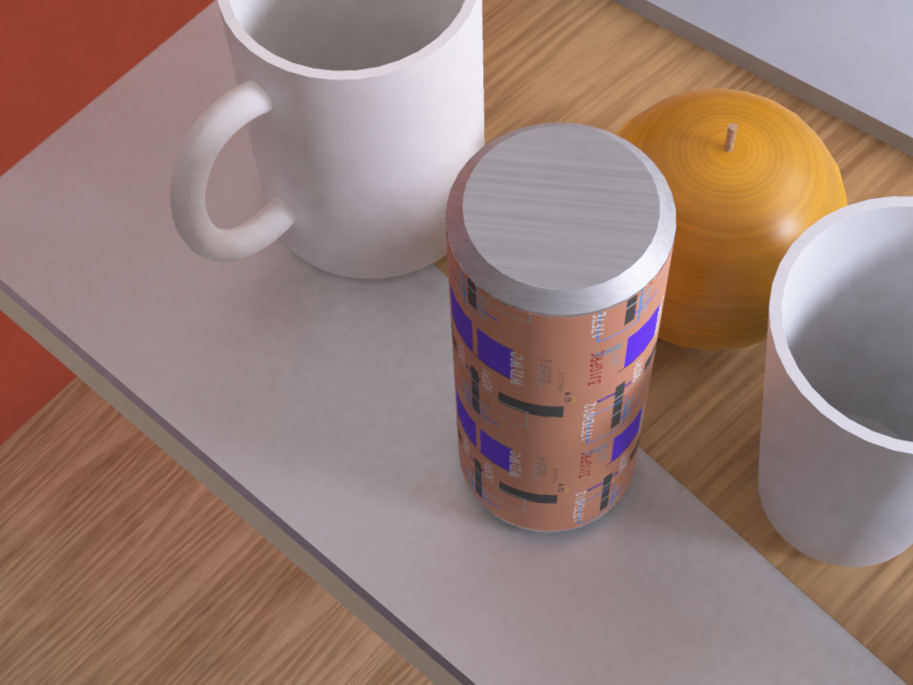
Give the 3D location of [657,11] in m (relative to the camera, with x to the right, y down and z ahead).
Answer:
(0.070, -0.115, 0.554)

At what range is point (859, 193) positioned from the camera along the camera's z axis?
0.523m

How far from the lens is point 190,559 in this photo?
1259mm

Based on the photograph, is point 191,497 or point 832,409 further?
point 191,497

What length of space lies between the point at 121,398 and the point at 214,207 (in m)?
0.072

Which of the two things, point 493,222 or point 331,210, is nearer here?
point 493,222

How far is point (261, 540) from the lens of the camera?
126.6 centimetres

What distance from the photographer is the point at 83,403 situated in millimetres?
1330

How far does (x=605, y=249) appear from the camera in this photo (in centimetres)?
35.6

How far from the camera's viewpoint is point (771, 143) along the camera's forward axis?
44.7cm

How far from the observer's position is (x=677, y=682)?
44.5 centimetres

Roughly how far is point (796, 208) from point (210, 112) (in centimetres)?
16.4

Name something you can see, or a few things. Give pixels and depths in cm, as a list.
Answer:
- mug (341, 130): 44.2 cm

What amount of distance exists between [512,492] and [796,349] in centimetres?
8.8

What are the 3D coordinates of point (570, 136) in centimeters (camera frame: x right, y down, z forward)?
(2.7, -4.8, 37.2)

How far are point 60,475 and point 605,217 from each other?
3.322 ft

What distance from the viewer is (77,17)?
1.071 metres

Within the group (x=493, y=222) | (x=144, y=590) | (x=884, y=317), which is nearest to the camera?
(x=493, y=222)
